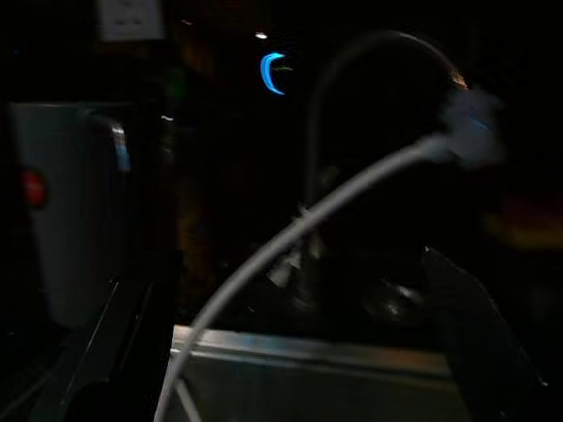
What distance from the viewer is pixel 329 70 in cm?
39.9

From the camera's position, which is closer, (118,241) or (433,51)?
(433,51)

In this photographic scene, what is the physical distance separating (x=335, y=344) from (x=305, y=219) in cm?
16.2

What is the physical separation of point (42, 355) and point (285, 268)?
0.873ft

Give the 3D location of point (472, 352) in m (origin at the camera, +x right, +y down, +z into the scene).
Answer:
(0.037, 0.028, 0.081)

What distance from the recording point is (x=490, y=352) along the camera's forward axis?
0.254 feet

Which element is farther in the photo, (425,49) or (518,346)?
(425,49)

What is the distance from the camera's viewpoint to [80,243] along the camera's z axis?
410 millimetres

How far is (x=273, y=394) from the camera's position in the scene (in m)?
0.43

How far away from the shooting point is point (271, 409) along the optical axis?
0.44m

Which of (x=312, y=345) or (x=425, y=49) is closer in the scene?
(x=425, y=49)

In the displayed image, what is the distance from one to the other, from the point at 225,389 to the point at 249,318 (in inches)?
3.07

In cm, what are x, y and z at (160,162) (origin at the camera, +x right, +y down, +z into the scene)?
(-13.3, -5.4, 44.2)

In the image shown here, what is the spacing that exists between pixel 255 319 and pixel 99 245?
0.615 ft

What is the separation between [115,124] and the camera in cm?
30.4

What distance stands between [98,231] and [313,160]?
9.31 inches

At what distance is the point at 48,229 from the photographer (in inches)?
16.06

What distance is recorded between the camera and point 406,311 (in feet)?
1.50

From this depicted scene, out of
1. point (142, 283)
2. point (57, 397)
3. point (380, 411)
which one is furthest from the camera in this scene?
point (380, 411)

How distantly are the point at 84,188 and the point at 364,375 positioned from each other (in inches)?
13.23

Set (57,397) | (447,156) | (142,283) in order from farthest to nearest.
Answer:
(447,156) > (142,283) > (57,397)

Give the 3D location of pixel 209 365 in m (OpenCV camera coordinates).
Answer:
(-0.077, 0.164, 0.438)

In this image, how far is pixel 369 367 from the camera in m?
0.42
